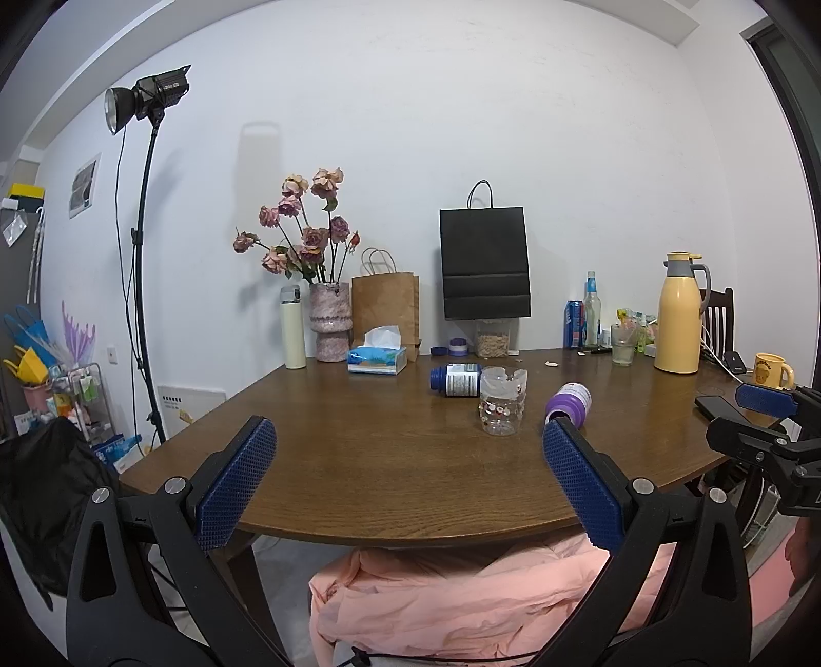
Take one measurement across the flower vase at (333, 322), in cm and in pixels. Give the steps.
Actual size ≈ 12.9 cm
Edges: (310, 323), (352, 322)
Size in the image = √((352 − 310)² + (323 − 322)²) = 42 px
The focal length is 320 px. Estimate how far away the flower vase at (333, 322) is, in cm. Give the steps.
Depth = focal length × actual size ÷ size in the image = 320 × 12.9 ÷ 42 = 98.3 cm
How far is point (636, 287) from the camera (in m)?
1.00
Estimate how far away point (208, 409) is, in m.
1.10
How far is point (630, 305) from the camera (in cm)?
101.0
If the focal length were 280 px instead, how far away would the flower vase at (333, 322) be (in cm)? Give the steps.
Depth = focal length × actual size ÷ size in the image = 280 × 12.9 ÷ 42 = 86.0 cm
